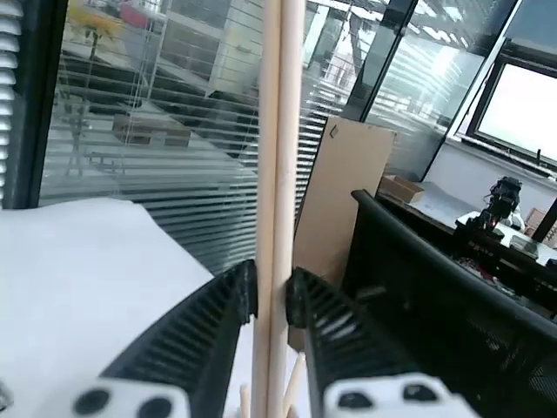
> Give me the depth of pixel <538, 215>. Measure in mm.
1687 mm
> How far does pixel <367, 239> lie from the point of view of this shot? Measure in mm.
718 mm
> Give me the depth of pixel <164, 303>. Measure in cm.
54.7 cm
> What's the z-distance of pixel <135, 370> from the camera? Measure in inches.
3.2 in
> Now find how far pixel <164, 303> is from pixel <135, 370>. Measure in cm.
49.5 cm
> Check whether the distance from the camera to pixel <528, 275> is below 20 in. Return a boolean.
false
